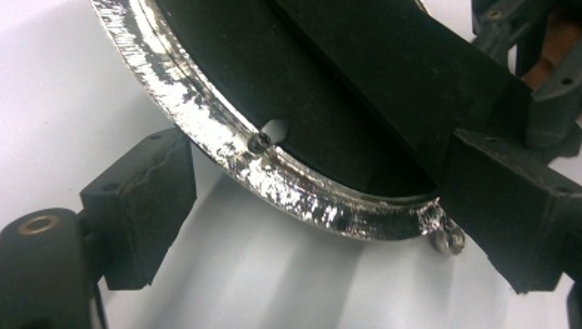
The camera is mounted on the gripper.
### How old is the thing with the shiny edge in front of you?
I can't tell its age from this photo.

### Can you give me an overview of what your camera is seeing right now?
I see a dark object with a curved, shiny silver rim on a plain white surface. Black gripper parts reach in from the left and right sides, and soft shadows fall across the surface below the object.

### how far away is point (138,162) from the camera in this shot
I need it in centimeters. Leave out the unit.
7.4

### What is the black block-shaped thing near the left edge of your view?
It looks like one of my gripper's fingers.

